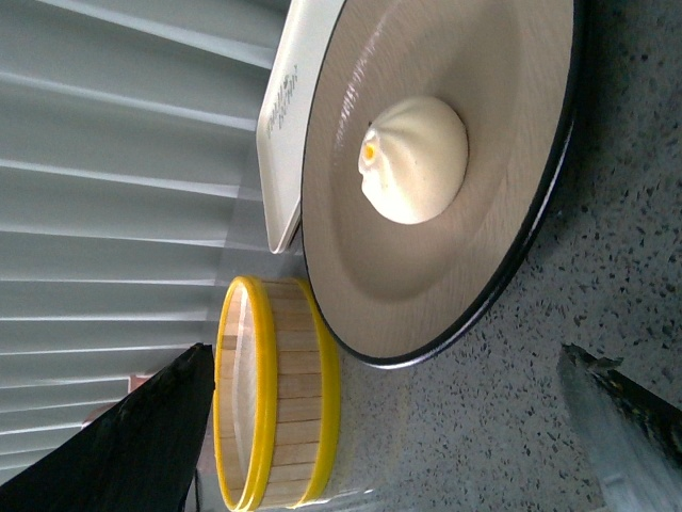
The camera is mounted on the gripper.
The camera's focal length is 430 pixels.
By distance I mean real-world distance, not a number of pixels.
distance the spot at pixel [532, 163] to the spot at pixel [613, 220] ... 4.2 centimeters
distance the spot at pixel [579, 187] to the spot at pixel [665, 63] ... 4.4 centimeters
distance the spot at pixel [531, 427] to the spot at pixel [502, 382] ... 2.1 centimeters
